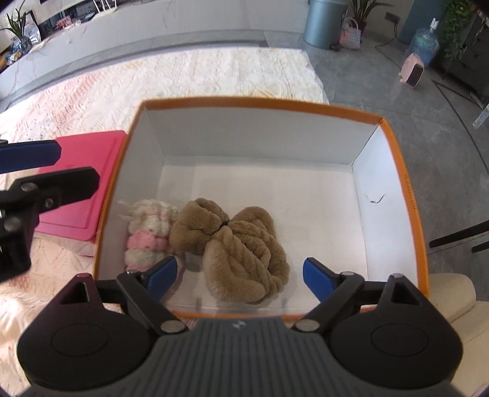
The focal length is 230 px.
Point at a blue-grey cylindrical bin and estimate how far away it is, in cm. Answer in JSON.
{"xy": [323, 25], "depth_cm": 105.4}
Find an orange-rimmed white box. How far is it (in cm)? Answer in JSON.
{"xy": [326, 170], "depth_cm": 32.4}
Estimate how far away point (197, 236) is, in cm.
21.5
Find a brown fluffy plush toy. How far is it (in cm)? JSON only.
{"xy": [245, 265], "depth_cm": 20.6}
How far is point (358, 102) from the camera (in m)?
1.01
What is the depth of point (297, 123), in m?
0.25
